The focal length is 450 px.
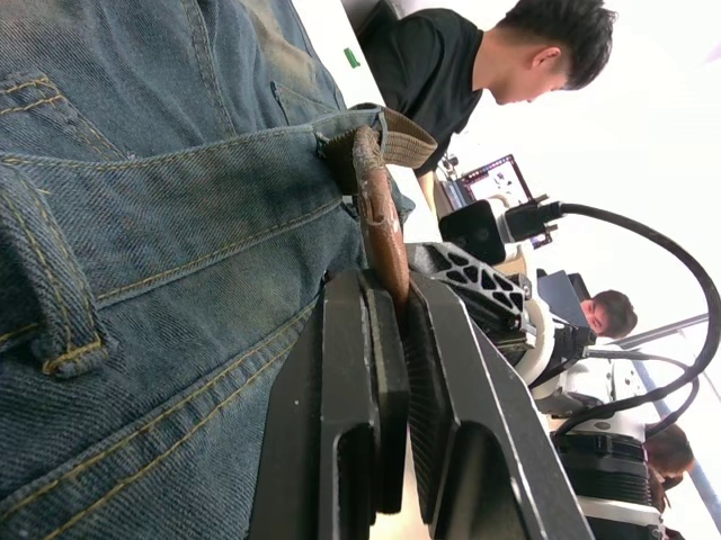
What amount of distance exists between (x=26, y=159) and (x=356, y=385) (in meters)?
0.111

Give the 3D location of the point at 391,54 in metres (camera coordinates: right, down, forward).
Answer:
(0.072, -0.443, 0.905)

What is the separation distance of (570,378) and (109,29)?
0.283 meters

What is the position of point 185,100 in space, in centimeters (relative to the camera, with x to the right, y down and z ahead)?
(-7.3, -7.2, 18.7)

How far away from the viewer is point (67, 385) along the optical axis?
97 mm

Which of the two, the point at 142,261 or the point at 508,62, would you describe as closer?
the point at 142,261

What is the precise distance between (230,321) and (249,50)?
7.53 inches

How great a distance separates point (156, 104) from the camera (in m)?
0.170

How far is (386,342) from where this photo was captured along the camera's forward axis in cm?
6.9

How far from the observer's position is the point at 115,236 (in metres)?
0.123

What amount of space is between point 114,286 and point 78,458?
0.141 ft

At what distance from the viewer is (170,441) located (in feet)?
0.369

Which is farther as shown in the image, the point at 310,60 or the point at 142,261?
the point at 310,60

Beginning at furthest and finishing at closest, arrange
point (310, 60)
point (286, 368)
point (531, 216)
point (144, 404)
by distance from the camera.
point (310, 60) → point (531, 216) → point (144, 404) → point (286, 368)

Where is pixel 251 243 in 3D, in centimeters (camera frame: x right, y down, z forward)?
(-4.0, -1.0, 17.1)

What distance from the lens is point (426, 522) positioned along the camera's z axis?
2.63 inches

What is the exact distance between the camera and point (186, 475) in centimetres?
11.3

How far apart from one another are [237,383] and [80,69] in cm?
11.5

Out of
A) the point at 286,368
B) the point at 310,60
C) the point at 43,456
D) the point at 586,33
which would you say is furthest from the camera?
the point at 586,33

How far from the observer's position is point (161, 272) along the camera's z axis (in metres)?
0.132

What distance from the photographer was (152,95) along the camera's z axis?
0.170 metres

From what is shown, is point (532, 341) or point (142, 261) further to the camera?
point (532, 341)

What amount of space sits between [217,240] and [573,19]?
996 millimetres
